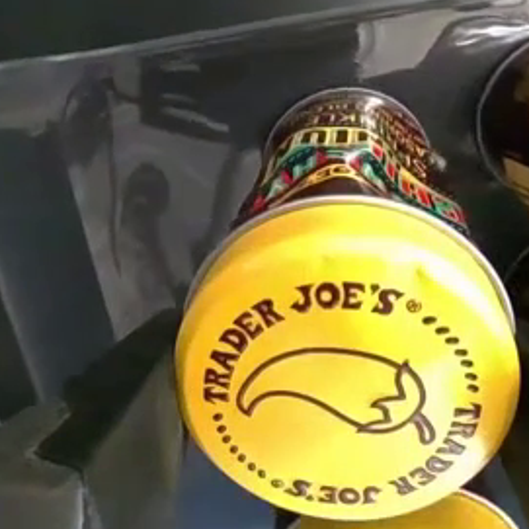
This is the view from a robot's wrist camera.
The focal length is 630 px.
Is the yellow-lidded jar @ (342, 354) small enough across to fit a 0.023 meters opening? Nope
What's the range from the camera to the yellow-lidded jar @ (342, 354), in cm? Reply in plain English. From where the picture was taken, the yellow-lidded jar @ (342, 354) is about 8.3 centimeters away.
